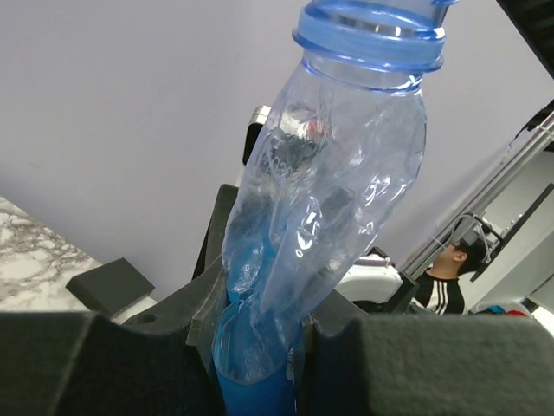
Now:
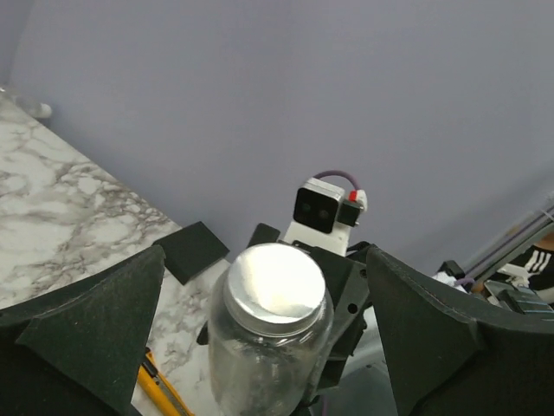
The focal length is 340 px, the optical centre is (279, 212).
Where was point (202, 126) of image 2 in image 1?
[129, 160]
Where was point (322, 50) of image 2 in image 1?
[247, 97]
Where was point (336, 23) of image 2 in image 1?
[259, 75]
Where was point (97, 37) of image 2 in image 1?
[15, 66]
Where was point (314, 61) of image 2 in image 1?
[240, 106]
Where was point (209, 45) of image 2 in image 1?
[140, 84]
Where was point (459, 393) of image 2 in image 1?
on the gripper
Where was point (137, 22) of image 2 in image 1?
[63, 56]
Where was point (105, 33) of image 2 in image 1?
[25, 63]
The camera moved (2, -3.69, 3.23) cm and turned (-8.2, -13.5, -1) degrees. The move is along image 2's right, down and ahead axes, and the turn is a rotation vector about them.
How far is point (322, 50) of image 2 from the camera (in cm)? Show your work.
In image 1: (247, 97)
Lens distortion: small
Without the rotation = (247, 97) rotated by (8.2, 13.5, 1) degrees = (331, 39)
Disparity in y = 39 − 50 = -11 px
Pixels from centre = 39 − 212 = -173 px
Depth = (focal length × move down − pixels from centre × move ahead) ÷ disparity = (340 × (-3.69) − (-173) × 3.23) ÷ (-11) = (-1254.6 − (-558.79)) ÷ (-11) = -695.81 ÷ (-11) = 63.3 cm
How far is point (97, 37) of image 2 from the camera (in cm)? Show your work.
In image 1: (15, 66)
Lens distortion: small
Without the rotation = (15, 66) rotated by (8.2, 13.5, 1) degrees = (115, 26)
Disparity in x = 115 − 97 = 18 px
Pixels from centre = 115 − 279 = -164 px
Depth = (focal length × move right − pixels from centre × move ahead) ÷ disparity = (340 × 2 − (-164) × 3.23) ÷ 18 = (680 − (-529.72)) ÷ 18 = 1209.72 ÷ 18 = 67.2 cm
